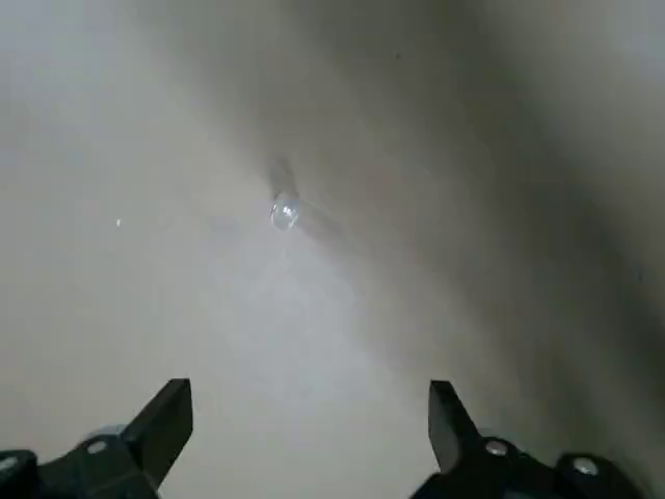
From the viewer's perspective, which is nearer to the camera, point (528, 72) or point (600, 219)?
point (528, 72)

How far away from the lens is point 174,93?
1.273 ft

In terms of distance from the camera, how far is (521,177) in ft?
1.461

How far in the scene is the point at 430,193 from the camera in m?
0.439

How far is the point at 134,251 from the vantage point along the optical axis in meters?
0.422

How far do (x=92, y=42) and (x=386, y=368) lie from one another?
1.494ft

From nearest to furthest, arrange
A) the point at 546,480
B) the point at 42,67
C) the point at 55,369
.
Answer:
the point at 546,480, the point at 42,67, the point at 55,369

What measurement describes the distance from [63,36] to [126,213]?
0.167 meters

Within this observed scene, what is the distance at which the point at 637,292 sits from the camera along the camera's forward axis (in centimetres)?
49.9

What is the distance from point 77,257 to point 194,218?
12.9 cm

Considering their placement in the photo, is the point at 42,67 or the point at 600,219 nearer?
the point at 42,67

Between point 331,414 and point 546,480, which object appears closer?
point 546,480

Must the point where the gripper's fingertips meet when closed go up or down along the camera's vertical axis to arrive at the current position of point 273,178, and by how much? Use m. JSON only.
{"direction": "up", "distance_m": 0.130}

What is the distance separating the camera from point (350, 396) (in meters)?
0.492

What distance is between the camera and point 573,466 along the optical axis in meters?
0.088

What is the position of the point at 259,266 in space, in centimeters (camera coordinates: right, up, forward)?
(-8.2, -1.2, 44.0)

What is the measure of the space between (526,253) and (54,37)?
0.529 m

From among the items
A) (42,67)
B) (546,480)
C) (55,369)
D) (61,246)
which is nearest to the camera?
(546,480)

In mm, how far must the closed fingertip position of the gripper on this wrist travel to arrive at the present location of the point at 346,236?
295

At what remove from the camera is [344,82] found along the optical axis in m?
0.402

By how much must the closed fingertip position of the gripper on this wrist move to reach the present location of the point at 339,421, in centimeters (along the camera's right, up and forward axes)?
(1.4, -15.6, 34.3)

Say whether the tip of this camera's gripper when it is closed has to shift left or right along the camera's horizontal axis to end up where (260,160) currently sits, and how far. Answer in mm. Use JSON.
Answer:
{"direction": "left", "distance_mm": 67}

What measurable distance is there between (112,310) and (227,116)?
9.49 inches

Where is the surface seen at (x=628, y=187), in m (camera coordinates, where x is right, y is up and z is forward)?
(0.340, 0.078, 0.462)

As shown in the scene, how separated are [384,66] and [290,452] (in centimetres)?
46.1

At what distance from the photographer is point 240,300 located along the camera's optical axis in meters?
0.447

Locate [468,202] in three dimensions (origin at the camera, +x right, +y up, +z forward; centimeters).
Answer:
(14.8, 5.9, 44.6)
